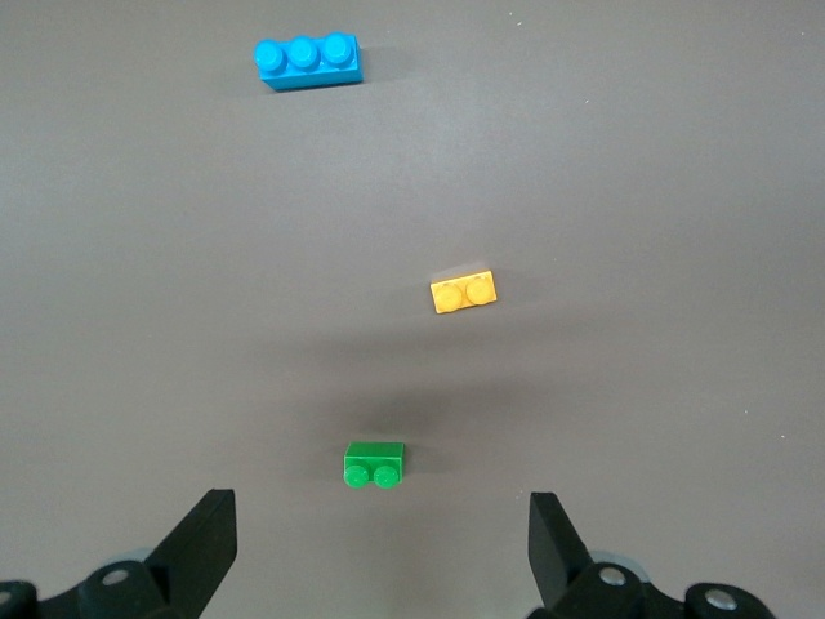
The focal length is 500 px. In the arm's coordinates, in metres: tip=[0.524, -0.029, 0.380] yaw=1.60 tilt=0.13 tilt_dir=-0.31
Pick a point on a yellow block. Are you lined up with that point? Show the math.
Yellow block: pixel (473, 289)
Where the gripper would land: (422, 296)
Error right in the image ~ 0.051 m
Error up in the image ~ 0.015 m
Image right, in the arm's axes = (cos(yaw), sin(yaw)) = (cos(1.60), sin(1.60)) = (-0.029, 1.000)
Image up, in the arm's axes = (-sin(yaw), cos(yaw)) = (-1.000, -0.029)
Move = error right * image right + error up * image up = 0.051 * (-0.029, 1.000) + 0.015 * (-1.000, -0.029) = (-0.016, 0.051) m
Target = tip + move = (0.524, -0.029) + (-0.016, 0.051) = (0.508, 0.022) m
Distance to move = sqrt((-0.016)**2 + 0.051**2) = 0.053 m
Lined up (within 0.02 m)? 0.053 >= 0.02, so no
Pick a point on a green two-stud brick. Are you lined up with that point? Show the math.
Green two-stud brick: pixel (377, 463)
Where the gripper would land: (422, 296)
Error right in the image ~ -0.051 m
Error up in the image ~ -0.173 m
Image right, in the arm's axes = (cos(yaw), sin(yaw)) = (cos(1.60), sin(1.60)) = (-0.029, 1.000)
Image up, in the arm's axes = (-sin(yaw), cos(yaw)) = (-1.000, -0.029)
Move = error right * image right + error up * image up = -0.051 * (-0.029, 1.000) + (-0.173) * (-1.000, -0.029) = (0.174, -0.046) m
Target = tip + move = (0.524, -0.029) + (0.174, -0.046) = (0.698, -0.075) m
Distance to move = sqrt(0.174**2 + (-0.046)**2) = 0.180 m
Lined up (within 0.02 m)? 0.180 >= 0.02, so no
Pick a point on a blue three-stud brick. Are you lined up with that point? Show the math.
Blue three-stud brick: pixel (299, 63)
Where the gripper would land: (422, 296)
Error right in the image ~ -0.107 m
Error up in the image ~ 0.226 m
Image right, in the arm's axes = (cos(yaw), sin(yaw)) = (cos(1.60), sin(1.60)) = (-0.029, 1.000)
Image up, in the arm's axes = (-sin(yaw), cos(yaw)) = (-1.000, -0.029)
Move = error right * image right + error up * image up = -0.107 * (-0.029, 1.000) + 0.226 * (-1.000, -0.029) = (-0.223, -0.114) m
Target = tip + move = (0.524, -0.029) + (-0.223, -0.114) = (0.301, -0.143) m
Distance to move = sqrt((-0.223)**2 + (-0.114)**2) = 0.250 m
Lined up (within 0.02 m)? 0.250 >= 0.02, so no
